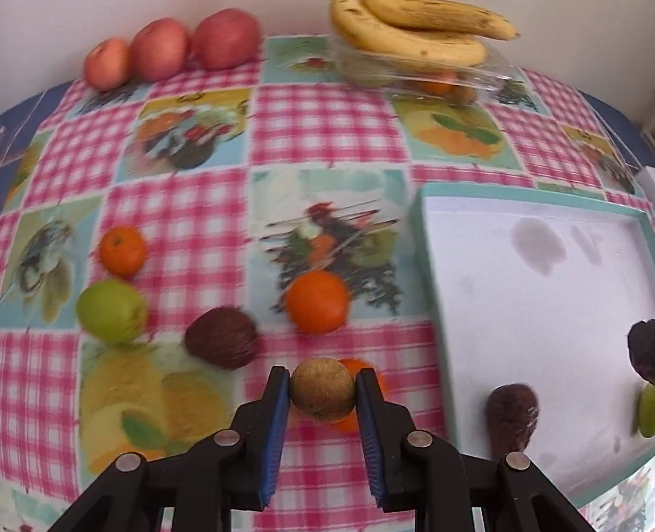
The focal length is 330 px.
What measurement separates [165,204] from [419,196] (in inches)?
7.16

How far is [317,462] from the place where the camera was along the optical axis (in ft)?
0.52

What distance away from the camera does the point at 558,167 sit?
0.27 metres

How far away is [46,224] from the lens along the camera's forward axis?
8.31 inches

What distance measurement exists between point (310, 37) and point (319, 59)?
0.07 meters

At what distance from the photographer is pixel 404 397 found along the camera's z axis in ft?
0.58

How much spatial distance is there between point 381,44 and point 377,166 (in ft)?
0.38

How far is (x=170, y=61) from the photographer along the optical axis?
10.97 inches

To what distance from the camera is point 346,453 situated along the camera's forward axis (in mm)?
161

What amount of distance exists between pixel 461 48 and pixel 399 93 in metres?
0.08

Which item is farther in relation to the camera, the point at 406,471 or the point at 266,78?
the point at 266,78

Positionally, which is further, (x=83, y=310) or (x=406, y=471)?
(x=83, y=310)

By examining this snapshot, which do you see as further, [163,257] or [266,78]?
[266,78]

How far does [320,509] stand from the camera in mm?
146

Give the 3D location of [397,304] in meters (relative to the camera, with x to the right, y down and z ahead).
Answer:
(0.044, 0.024, 0.202)

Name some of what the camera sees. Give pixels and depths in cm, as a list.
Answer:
- checked tablecloth (324, 128): 25.7 cm
- round brown fruit (322, 389): 10.8 cm

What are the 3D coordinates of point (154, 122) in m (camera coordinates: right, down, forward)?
(-0.162, -0.139, 0.258)

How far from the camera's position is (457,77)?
0.26 meters
